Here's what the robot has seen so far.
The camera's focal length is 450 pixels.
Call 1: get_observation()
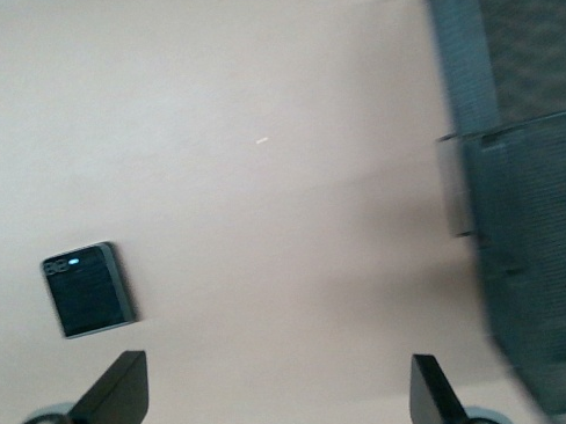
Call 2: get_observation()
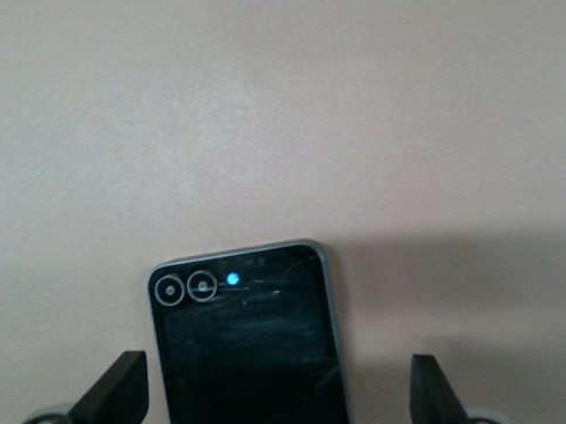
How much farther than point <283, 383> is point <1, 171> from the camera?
Looks like 2.7 centimeters.
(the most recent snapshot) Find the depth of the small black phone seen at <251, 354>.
Around 18.1 centimeters.
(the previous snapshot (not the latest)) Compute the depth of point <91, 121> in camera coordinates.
43.9 centimeters or so.
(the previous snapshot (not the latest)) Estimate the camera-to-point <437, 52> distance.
It's 38.1 centimeters away.
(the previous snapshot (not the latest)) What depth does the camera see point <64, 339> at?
Looks like 47.5 centimeters.
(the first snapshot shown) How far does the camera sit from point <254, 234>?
It's 43.0 centimeters away.
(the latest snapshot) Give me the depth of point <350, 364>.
The camera is 18.7 centimeters from point <350, 364>.
